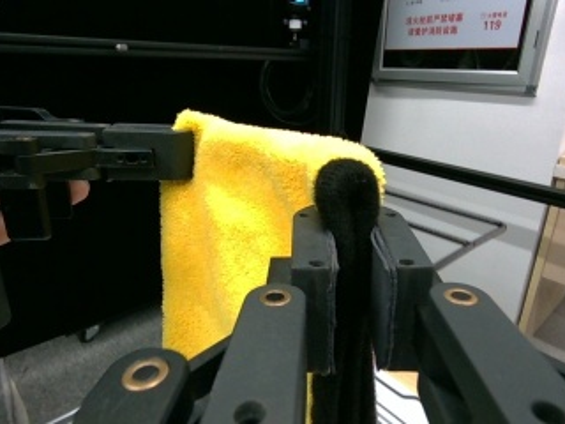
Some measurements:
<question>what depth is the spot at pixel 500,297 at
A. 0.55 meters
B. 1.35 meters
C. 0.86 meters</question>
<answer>B. 1.35 meters</answer>
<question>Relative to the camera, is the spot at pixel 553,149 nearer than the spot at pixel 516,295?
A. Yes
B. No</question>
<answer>A. Yes</answer>
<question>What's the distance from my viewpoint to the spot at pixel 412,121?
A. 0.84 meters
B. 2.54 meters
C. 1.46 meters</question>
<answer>C. 1.46 meters</answer>
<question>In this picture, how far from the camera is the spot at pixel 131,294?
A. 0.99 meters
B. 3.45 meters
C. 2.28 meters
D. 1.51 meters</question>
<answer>D. 1.51 meters</answer>
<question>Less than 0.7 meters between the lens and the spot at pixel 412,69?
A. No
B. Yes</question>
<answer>A. No</answer>
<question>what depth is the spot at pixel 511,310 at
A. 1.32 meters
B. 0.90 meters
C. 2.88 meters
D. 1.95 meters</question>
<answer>A. 1.32 meters</answer>
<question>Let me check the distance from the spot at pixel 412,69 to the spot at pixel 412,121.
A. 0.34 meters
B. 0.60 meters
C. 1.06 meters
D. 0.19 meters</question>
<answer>D. 0.19 meters</answer>
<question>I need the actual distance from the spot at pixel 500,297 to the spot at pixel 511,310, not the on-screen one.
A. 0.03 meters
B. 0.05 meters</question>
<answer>B. 0.05 meters</answer>
